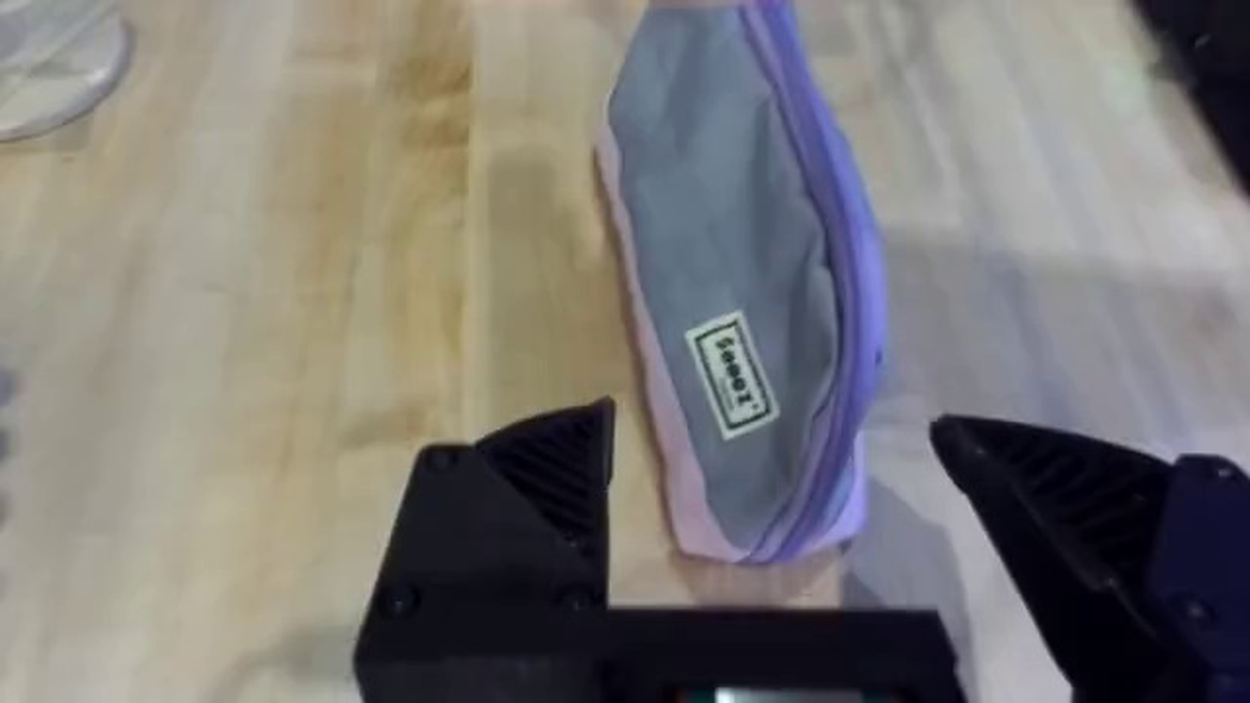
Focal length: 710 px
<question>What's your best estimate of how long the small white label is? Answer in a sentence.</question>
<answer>It's about 37 mm long.</answer>
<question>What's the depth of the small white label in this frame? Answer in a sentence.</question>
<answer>The camera is 226 mm from the small white label.</answer>
